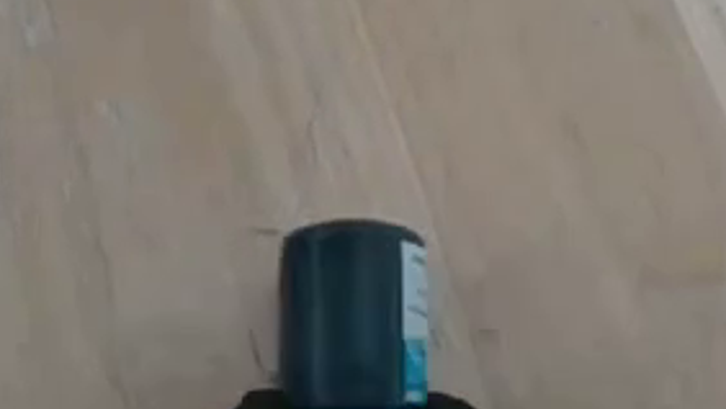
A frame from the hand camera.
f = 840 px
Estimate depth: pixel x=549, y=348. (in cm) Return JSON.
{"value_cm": 10.8}
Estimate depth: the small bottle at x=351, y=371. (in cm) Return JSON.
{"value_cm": 9.3}
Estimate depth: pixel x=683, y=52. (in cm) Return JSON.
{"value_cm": 12.5}
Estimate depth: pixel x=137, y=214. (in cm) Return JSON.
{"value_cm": 10.6}
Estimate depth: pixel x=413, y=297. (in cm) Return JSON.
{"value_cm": 9.8}
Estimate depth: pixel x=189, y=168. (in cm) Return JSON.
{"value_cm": 10.9}
